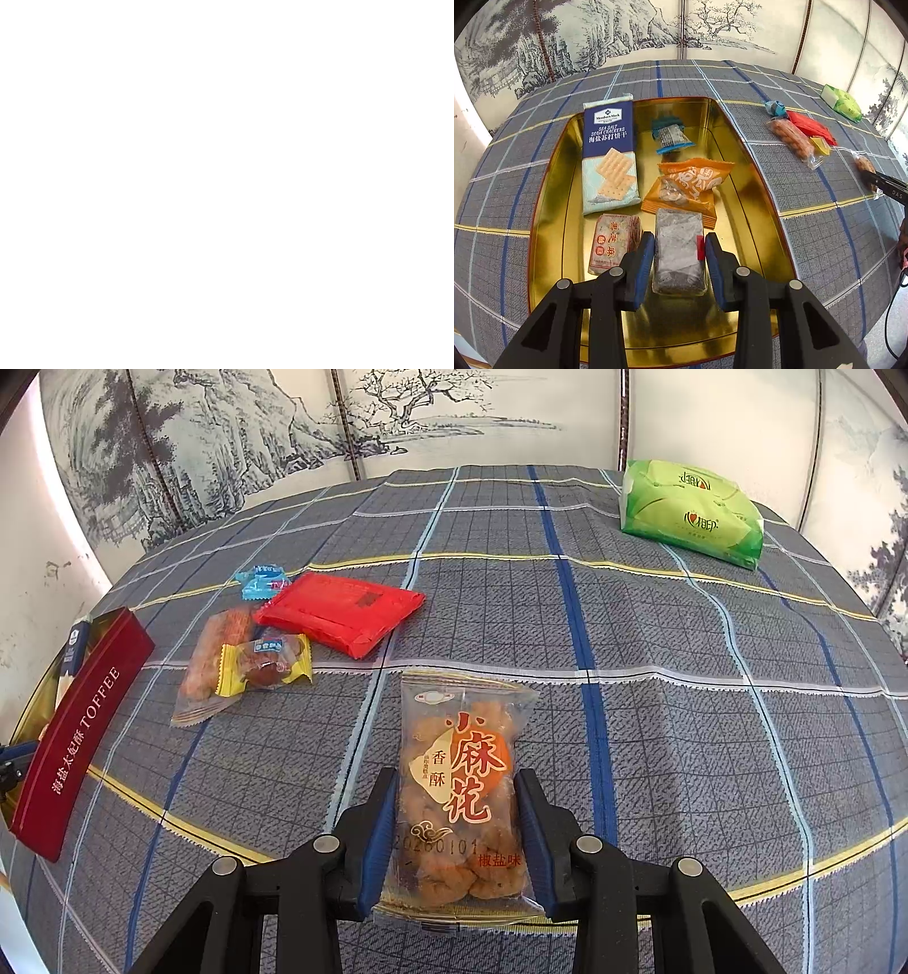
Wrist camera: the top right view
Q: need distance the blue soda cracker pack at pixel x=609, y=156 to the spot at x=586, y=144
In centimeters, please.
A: Roughly 3.0 centimetres in a straight line.
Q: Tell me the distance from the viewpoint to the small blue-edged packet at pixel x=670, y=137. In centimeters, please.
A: 19.1 centimetres.
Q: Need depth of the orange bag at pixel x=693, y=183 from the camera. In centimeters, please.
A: That's 14.7 centimetres.
